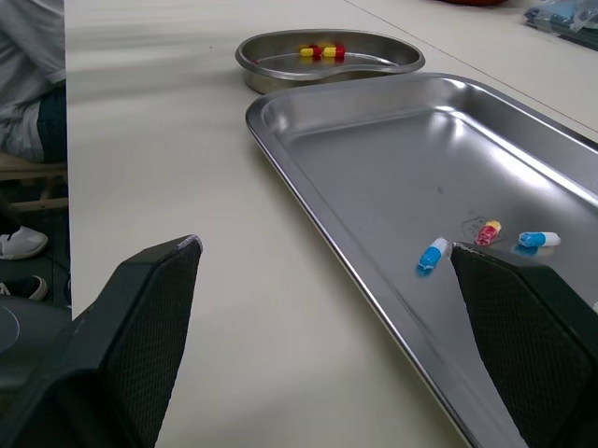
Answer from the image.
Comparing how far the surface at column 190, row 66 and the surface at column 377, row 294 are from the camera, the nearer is the surface at column 377, row 294.
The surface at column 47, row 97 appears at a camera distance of 90.3 cm.
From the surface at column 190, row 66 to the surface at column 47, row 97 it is 78.3 cm.
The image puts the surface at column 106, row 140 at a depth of 25.1 cm.
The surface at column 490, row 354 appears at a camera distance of 8.2 cm.
